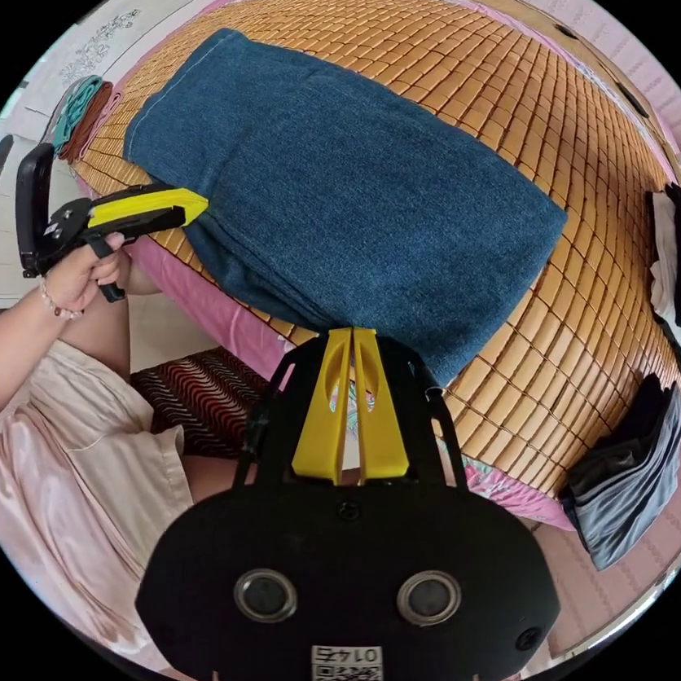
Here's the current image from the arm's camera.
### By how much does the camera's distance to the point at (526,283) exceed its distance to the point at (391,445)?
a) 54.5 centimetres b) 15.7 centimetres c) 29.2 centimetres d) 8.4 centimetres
d) 8.4 centimetres

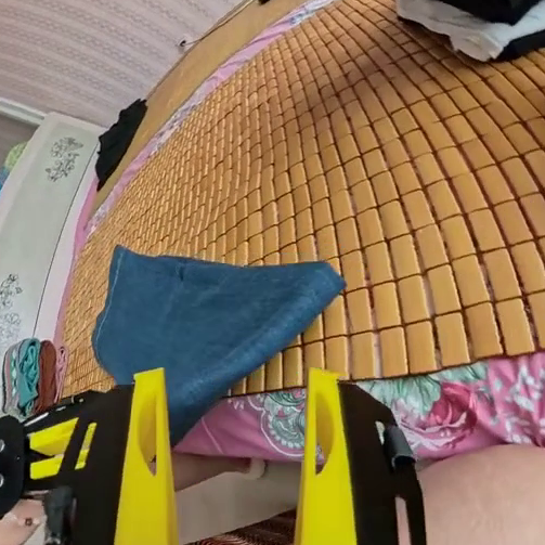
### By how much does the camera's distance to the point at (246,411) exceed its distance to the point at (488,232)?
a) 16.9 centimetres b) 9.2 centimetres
b) 9.2 centimetres

